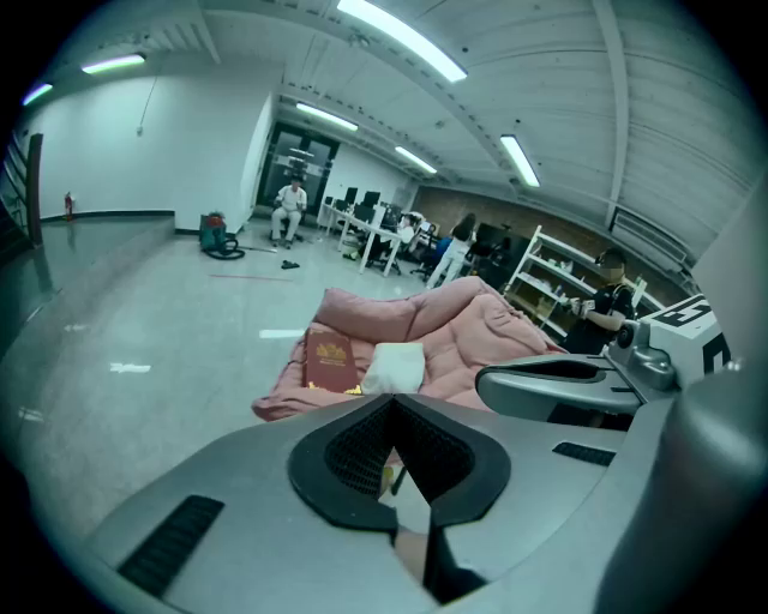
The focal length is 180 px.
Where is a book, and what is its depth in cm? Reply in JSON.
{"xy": [330, 361], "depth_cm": 55.1}
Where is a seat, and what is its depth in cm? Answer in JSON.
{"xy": [468, 337], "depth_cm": 59.7}
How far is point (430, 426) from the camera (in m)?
0.07
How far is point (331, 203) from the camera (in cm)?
414.5
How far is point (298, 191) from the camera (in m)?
2.45
